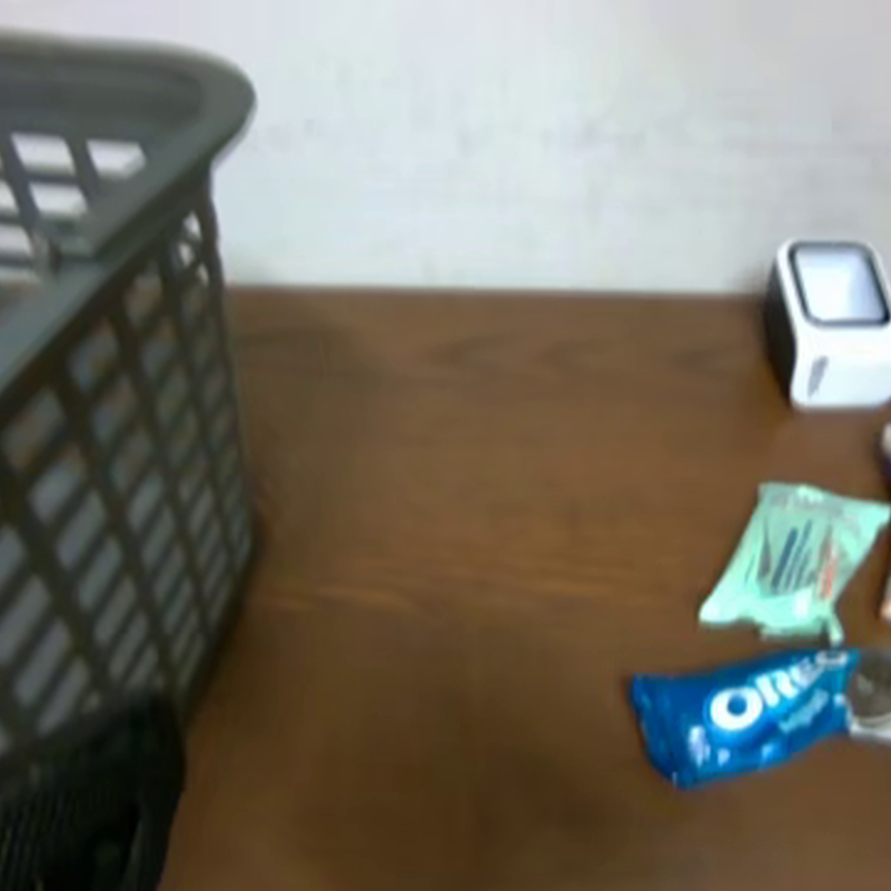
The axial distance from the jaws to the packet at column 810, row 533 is 348 mm.
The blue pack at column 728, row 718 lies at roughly 409 mm from the camera.
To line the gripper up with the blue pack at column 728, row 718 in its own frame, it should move 86 mm right and 232 mm down.
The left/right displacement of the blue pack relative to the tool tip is 86 mm right.
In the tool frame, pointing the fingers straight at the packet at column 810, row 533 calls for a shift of 153 mm right and 192 mm down.
